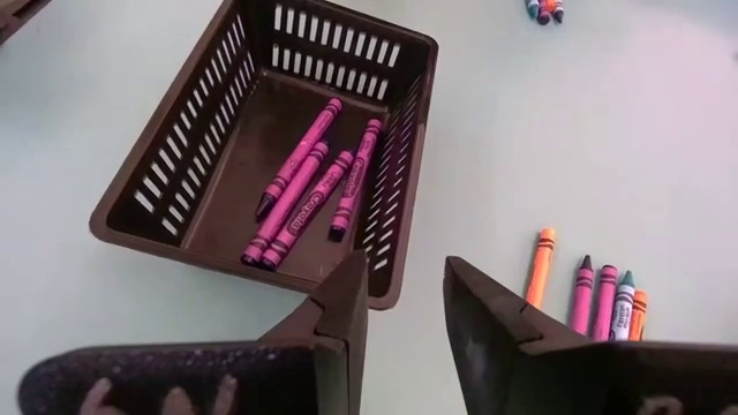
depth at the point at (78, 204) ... 179 millimeters.
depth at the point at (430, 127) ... 252 millimeters.
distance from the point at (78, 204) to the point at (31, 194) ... 21 millimeters.
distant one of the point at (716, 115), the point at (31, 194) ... The point at (716, 115).
